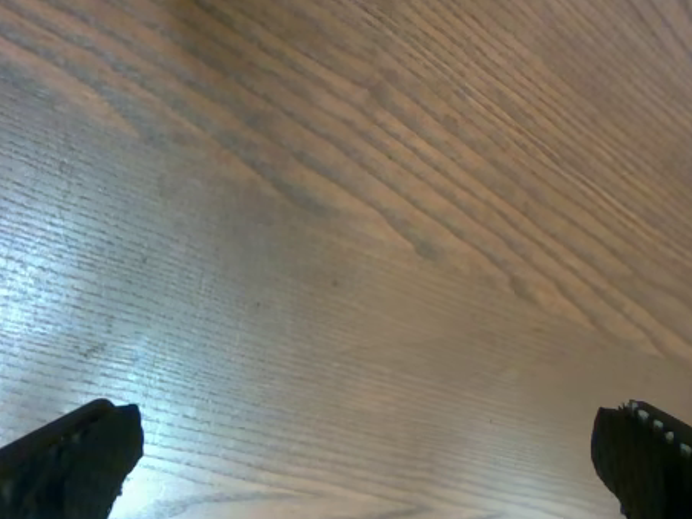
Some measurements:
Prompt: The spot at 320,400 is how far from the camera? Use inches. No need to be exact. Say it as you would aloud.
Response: twelve inches

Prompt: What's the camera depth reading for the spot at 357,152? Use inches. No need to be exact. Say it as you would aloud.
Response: eleven inches

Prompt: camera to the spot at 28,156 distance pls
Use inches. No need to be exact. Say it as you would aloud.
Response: nine inches

